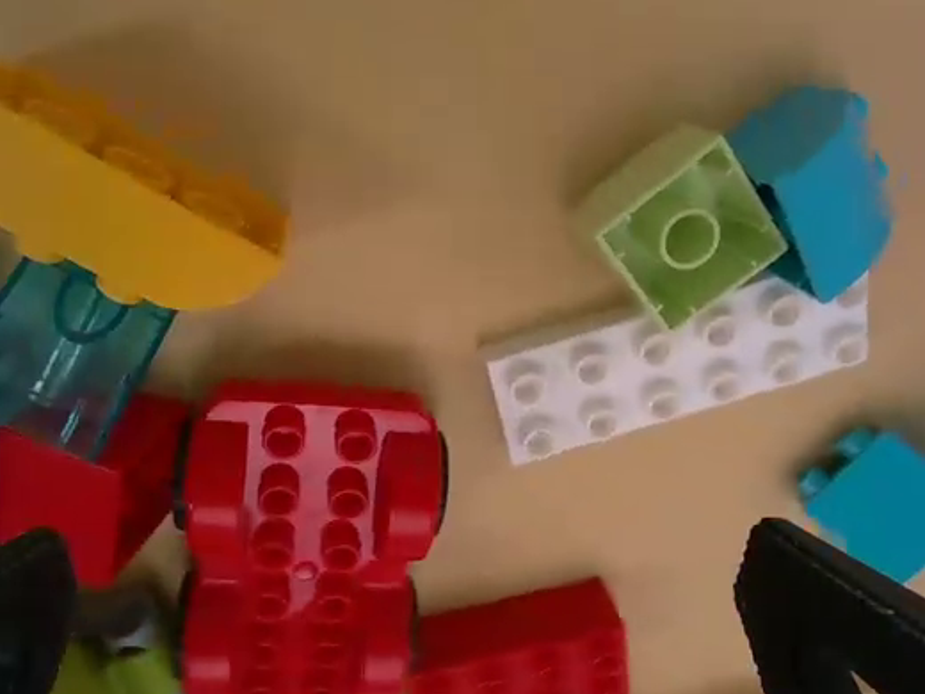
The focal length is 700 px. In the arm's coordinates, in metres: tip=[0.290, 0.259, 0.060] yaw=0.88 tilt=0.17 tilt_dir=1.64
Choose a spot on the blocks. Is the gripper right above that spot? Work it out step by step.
Blocks: pixel (401, 627)
Where the gripper would land: (366, 334)
Offset right in the image ≈ 0.006 m
Offset up in the image ≈ -0.073 m
Image right, in the arm's axes = (cos(yaw), sin(yaw)) = (cos(0.88), sin(0.88)) = (0.637, 0.771)
Image up, in the arm's axes = (-sin(yaw), cos(yaw)) = (-0.771, 0.637)
Move = offset right × image right + offset up × image up = 0.006 × (0.637, 0.771) + (-0.073) × (-0.771, 0.637) = (0.060, -0.042) m
Target = tip + move = (0.290, 0.259) + (0.060, -0.042) = (0.350, 0.217) m
Distance to move = √(0.060² + (-0.042)²) = 0.073 m
Lined up (within 0.02 m)? 0.073 ≥ 0.02, so no
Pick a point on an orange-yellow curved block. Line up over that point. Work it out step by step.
Orange-yellow curved block: pixel (109, 189)
Where the gripper would land: (366, 334)
Offset right in the image ≈ -0.047 m
Offset up in the image ≈ 0.043 m
Image right, in the arm's axes = (cos(yaw), sin(yaw)) = (cos(0.88), sin(0.88)) = (0.637, 0.771)
Image up, in the arm's axes = (-sin(yaw), cos(yaw)) = (-0.771, 0.637)
Move = offset right × image right + offset up × image up = -0.047 × (0.637, 0.771) + 0.043 × (-0.771, 0.637) = (-0.063, -0.009) m
Target = tip + move = (0.290, 0.259) + (-0.063, -0.009) = (0.227, 0.250) m
Distance to move = √((-0.063)² + (-0.009)²) = 0.064 m
Lined up to begin with (within 0.02 m)? 0.064 ≥ 0.02, so no
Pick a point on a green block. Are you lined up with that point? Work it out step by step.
Green block: pixel (689, 225)
Where the gripper would land: (366, 334)
Offset right in the image ≈ 0.070 m
Offset up in the image ≈ 0.030 m
Image right, in the arm's axes = (cos(yaw), sin(yaw)) = (cos(0.88), sin(0.88)) = (0.637, 0.771)
Image up, in the arm's axes = (-sin(yaw), cos(yaw)) = (-0.771, 0.637)
Move = offset right × image right + offset up × image up = 0.070 × (0.637, 0.771) + 0.030 × (-0.771, 0.637) = (0.021, 0.073) m
Target = tip + move = (0.290, 0.259) + (0.021, 0.073) = (0.311, 0.332) m
Distance to move = √(0.021² + 0.073²) = 0.076 m
Lined up (within 0.02 m)? 0.076 ≥ 0.02, so no
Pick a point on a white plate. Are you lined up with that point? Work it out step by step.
White plate: pixel (676, 367)
Where the gripper would land: (366, 334)
Offset right in the image ≈ 0.078 m
Offset up in the image ≈ -0.008 m
Image right, in the arm's axes = (cos(yaw), sin(yaw)) = (cos(0.88), sin(0.88)) = (0.637, 0.771)
Image up, in the arm's axes = (-sin(yaw), cos(yaw)) = (-0.771, 0.637)
Move = offset right × image right + offset up × image up = 0.078 × (0.637, 0.771) + (-0.008) × (-0.771, 0.637) = (0.056, 0.055) m
Target = tip + move = (0.290, 0.259) + (0.056, 0.055) = (0.346, 0.314) m
Distance to move = √(0.056² + 0.055²) = 0.078 m
Lined up (within 0.02 m)? 0.078 ≥ 0.02, so no
